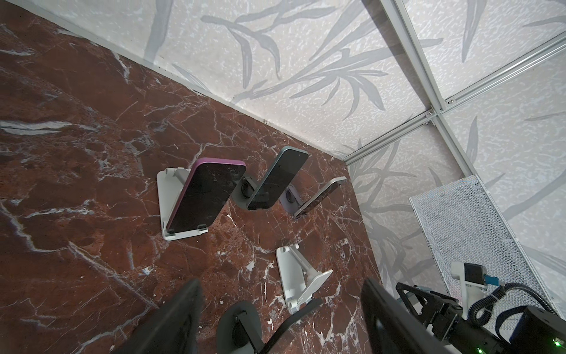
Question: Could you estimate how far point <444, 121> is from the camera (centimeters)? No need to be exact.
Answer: 69cm

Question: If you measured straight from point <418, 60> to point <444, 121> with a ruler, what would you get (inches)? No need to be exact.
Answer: 12in

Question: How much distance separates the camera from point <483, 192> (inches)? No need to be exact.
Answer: 22in

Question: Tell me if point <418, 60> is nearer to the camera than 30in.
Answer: yes

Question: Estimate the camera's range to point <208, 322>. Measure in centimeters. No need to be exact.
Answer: 30cm

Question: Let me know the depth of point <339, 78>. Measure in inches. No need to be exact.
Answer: 22in

